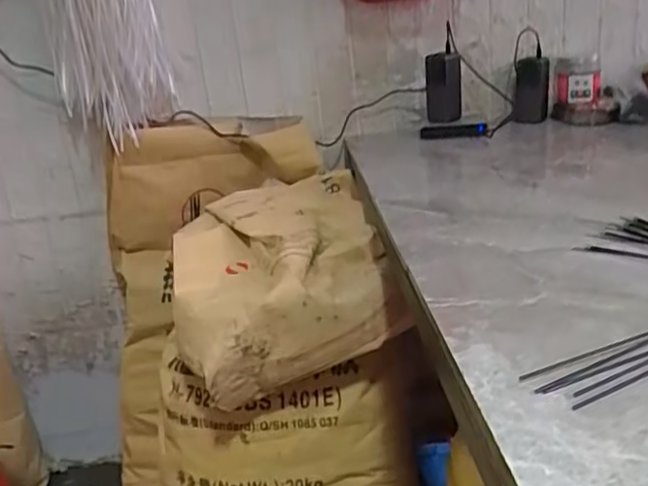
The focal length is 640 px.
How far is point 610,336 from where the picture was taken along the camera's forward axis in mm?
547

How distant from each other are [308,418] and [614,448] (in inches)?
25.75

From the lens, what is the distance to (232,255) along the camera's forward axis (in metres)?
1.058

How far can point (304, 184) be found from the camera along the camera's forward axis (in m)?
1.374

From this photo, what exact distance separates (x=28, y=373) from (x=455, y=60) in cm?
134.0

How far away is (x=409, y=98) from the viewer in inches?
53.75

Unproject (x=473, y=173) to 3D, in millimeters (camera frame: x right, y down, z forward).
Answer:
(276, -128, 1184)

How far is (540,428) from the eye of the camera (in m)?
0.452

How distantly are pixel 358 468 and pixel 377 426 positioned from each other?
0.248 feet

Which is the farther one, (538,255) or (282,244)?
(282,244)

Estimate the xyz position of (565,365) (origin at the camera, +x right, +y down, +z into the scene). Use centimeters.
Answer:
(19.2, 9.8, 51.0)

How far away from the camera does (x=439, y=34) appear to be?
130.1 centimetres

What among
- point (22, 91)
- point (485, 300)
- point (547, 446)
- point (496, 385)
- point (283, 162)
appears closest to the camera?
point (547, 446)

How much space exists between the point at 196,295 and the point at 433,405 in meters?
0.956

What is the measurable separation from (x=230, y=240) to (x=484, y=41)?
2.244ft

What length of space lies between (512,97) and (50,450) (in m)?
1.542

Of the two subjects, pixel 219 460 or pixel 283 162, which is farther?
pixel 283 162

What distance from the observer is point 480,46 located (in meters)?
1.321

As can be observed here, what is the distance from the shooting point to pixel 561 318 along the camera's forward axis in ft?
1.926

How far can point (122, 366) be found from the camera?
1.485 m

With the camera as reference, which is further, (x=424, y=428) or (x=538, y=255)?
(x=424, y=428)

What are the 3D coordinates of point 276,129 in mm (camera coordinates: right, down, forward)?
(-105, -249, 1412)

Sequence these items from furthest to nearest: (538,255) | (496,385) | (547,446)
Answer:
1. (538,255)
2. (496,385)
3. (547,446)
